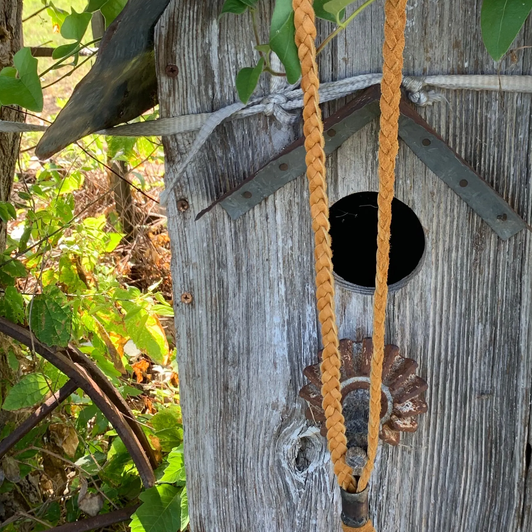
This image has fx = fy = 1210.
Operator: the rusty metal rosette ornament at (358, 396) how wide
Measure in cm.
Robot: 6.9 cm
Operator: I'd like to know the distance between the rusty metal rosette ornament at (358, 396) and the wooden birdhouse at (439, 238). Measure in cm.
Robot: 10.1 cm
